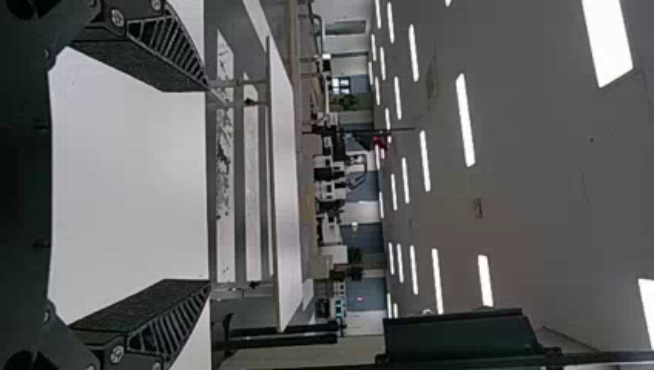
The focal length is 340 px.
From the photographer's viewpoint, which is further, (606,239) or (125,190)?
(606,239)

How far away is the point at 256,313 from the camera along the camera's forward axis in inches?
135.73

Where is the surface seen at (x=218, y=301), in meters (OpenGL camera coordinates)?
(-0.869, -0.901, -2.548)

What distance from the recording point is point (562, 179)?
2.602 meters

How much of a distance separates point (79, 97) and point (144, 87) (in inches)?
5.15

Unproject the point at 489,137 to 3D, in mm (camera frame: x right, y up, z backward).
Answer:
(1828, 530, -3873)

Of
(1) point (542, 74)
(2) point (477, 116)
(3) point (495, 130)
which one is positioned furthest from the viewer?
(2) point (477, 116)

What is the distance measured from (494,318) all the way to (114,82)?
6.036ft

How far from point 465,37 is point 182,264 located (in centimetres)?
482.3

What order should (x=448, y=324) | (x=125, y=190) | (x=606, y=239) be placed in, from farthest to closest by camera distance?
1. (x=606, y=239)
2. (x=448, y=324)
3. (x=125, y=190)

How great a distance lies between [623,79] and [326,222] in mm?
8080

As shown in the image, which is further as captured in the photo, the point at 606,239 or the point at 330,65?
the point at 330,65

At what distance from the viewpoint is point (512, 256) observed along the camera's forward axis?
3.473 meters

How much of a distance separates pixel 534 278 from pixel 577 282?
604 mm

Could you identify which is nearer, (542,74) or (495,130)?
(542,74)

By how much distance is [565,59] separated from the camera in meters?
2.475

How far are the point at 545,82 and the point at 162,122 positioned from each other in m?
3.090

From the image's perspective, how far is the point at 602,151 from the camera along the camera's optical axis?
2175 mm

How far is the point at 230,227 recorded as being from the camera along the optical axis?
2.890 meters

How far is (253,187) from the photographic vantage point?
3.672 meters

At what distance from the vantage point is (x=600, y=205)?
221.5cm

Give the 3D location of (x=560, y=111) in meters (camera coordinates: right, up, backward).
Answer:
(1.764, 0.555, -2.565)

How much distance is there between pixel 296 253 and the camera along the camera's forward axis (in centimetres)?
172.0
